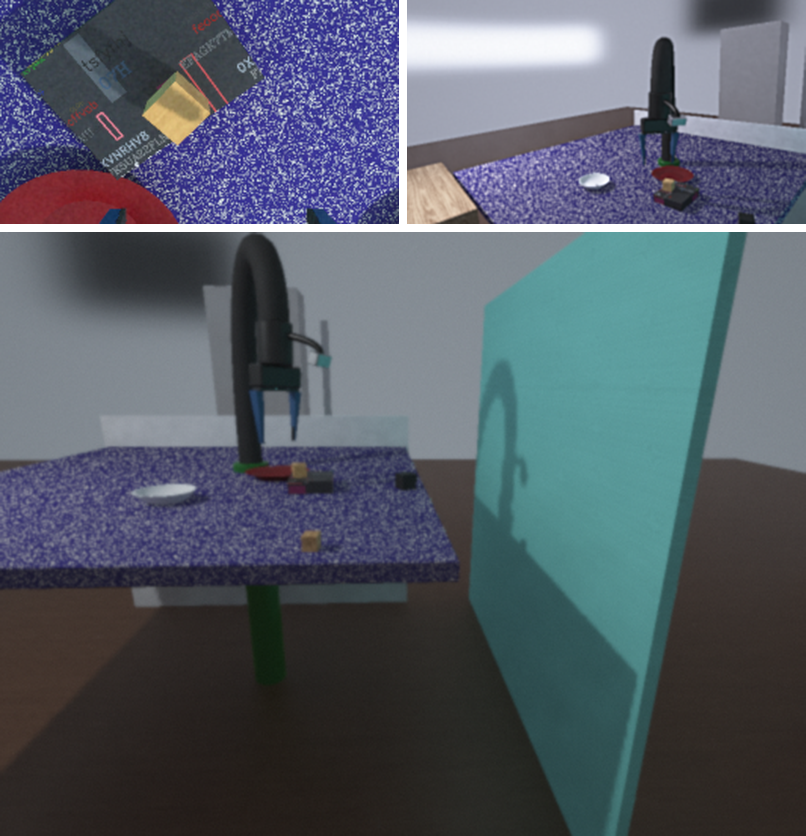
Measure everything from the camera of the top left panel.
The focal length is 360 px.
How would the gripper need to translate, in its own coordinates, for its tips to touch the box at [138, 64]? 44 millimeters to the left, 59 millimeters up, 69 millimeters forward
Is the block at [177, 108] rightward of where the gripper currently is? No
how far ahead along the gripper direction is the block at [177, 108] 43 millimeters
